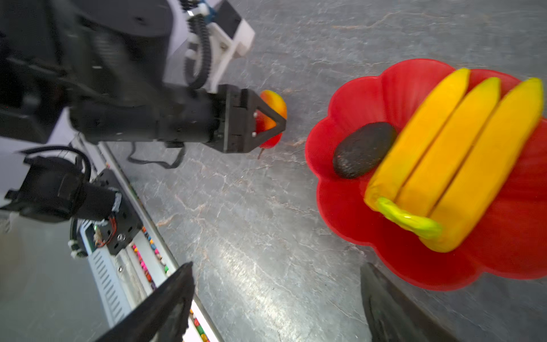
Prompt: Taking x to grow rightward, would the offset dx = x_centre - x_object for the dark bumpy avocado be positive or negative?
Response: negative

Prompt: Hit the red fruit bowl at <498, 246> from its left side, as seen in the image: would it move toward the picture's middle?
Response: no

